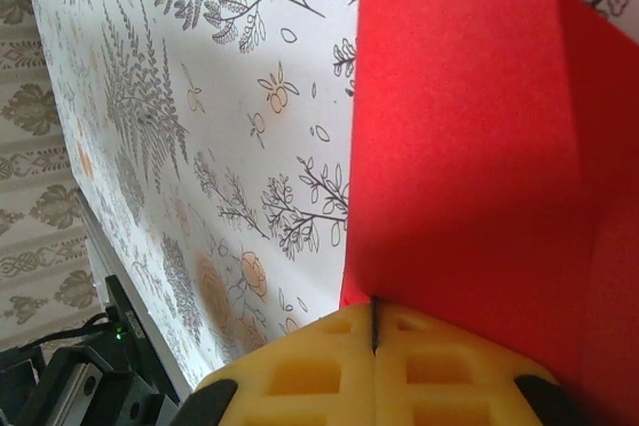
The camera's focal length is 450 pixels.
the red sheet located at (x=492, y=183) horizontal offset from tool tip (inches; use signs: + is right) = 0.6
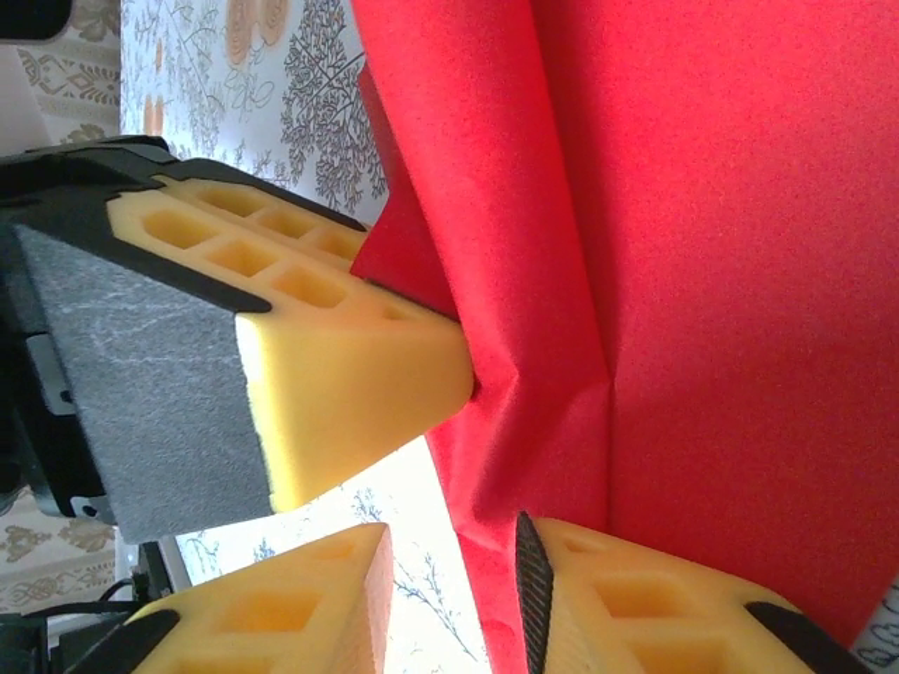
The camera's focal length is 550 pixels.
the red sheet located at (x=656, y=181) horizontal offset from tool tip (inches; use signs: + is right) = 1.1
